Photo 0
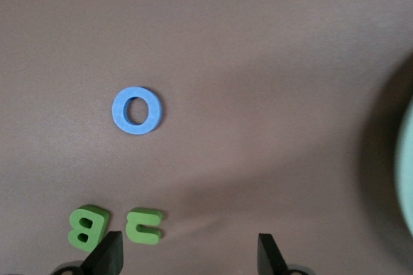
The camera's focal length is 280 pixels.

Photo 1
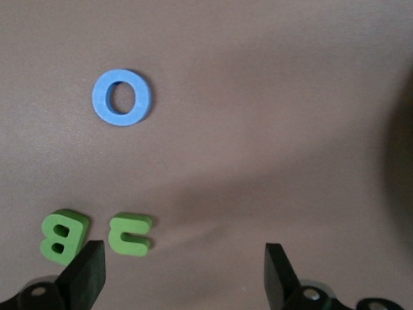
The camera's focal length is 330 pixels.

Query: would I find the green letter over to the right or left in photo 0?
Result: left
